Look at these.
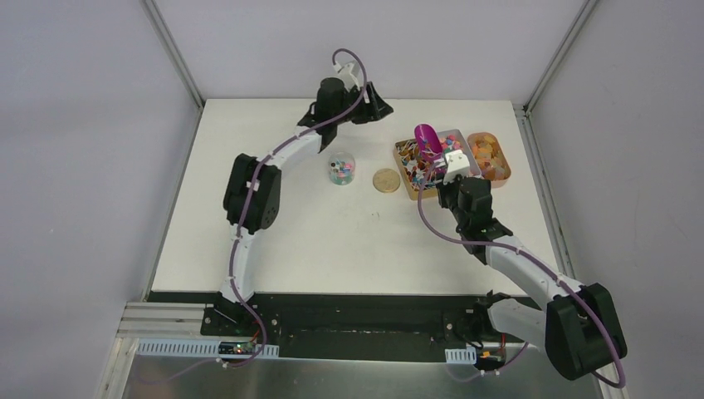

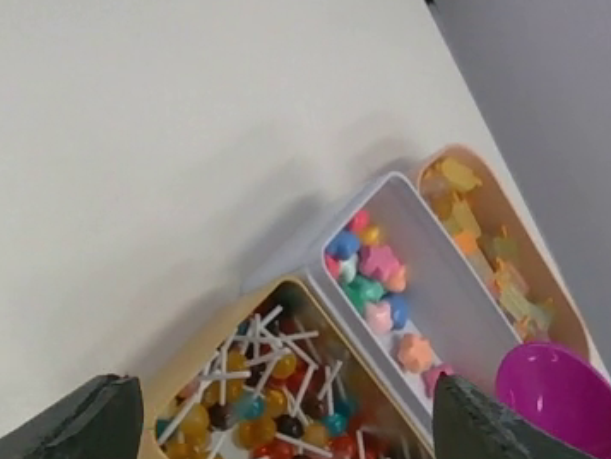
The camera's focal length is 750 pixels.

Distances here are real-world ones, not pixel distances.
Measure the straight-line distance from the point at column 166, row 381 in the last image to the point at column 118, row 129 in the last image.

5.3 inches.

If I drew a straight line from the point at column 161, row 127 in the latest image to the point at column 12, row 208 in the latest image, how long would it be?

3.9 inches.

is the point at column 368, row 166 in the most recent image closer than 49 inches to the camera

Yes.

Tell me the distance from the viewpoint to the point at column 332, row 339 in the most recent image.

14.5 inches.

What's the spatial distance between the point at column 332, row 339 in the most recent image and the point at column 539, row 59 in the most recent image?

16.1 inches.

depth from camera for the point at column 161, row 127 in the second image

15.6 inches.

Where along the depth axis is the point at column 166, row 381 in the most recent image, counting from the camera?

12.6 inches.

